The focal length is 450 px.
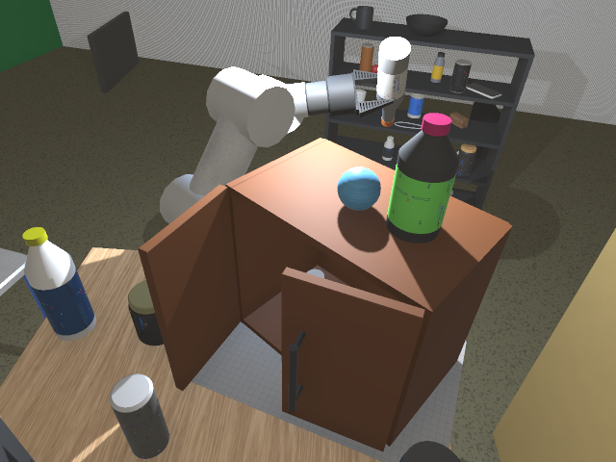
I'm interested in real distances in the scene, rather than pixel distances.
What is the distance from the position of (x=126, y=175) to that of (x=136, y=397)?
2063 mm

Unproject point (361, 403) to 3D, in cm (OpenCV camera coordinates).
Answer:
(7.0, 22.8, 59.1)

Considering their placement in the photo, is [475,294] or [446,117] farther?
[475,294]

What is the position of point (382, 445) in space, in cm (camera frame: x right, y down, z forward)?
(10.5, 30.2, 63.2)

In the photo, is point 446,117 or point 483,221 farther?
point 483,221

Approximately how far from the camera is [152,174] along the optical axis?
95.29 inches

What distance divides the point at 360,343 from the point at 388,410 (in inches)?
4.91

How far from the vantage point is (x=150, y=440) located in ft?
1.96

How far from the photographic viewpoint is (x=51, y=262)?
0.68m

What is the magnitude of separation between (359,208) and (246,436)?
37.4cm

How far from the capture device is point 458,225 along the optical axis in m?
0.58

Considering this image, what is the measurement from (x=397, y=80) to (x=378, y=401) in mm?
620

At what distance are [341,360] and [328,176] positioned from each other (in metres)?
0.26

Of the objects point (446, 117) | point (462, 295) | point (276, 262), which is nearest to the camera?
point (446, 117)

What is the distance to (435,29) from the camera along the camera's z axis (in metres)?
1.79

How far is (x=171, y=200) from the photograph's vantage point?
0.72 metres

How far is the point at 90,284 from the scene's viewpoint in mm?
880

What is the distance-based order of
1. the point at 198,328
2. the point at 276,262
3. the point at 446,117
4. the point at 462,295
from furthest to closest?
the point at 276,262 → the point at 198,328 → the point at 462,295 → the point at 446,117

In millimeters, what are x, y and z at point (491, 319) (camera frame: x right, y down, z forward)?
(702, 337, 1716)

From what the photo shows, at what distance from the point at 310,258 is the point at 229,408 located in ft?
1.06

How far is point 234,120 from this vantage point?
67.4 cm

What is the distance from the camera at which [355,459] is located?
2.089 ft

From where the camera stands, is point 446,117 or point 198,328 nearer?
point 446,117
